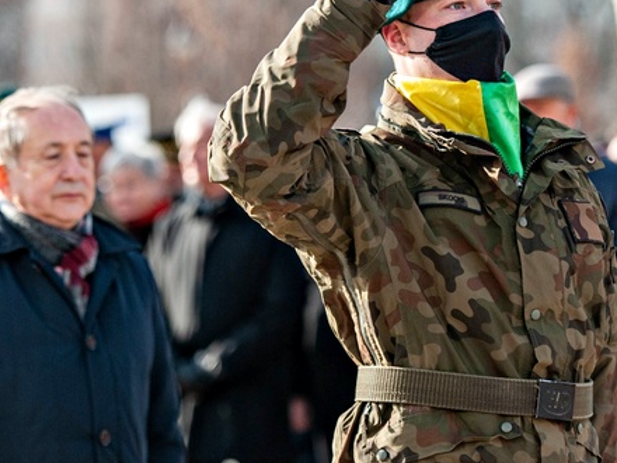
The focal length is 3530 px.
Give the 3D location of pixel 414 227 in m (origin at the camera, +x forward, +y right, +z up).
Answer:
(7.32, 0.22, 0.01)

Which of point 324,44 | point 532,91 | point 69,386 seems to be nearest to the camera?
point 324,44

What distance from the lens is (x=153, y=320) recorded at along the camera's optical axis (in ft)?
32.2

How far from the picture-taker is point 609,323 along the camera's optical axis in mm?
7839

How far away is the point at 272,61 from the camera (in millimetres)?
6856

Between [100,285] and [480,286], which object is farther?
[100,285]

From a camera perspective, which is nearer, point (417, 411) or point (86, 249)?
point (417, 411)

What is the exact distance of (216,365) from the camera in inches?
619

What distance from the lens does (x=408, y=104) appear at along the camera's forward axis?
299 inches

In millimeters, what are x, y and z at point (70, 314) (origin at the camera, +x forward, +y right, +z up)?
(9298, -625, -219)

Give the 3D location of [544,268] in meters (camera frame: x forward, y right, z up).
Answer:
(7.38, 0.49, -0.08)

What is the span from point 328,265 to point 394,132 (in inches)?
14.3

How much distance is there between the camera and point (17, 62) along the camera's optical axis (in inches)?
2705

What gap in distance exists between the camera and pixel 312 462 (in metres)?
18.7

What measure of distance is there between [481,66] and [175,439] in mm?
2603

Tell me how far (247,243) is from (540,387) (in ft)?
28.7

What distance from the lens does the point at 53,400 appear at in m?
9.08

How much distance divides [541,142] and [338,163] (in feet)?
2.11

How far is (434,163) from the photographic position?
7.54 m

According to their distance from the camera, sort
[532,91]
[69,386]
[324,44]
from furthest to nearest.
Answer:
[532,91] → [69,386] → [324,44]

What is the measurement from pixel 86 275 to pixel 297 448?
9.59 meters

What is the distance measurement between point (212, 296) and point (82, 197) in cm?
656

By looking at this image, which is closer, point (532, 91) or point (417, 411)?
point (417, 411)
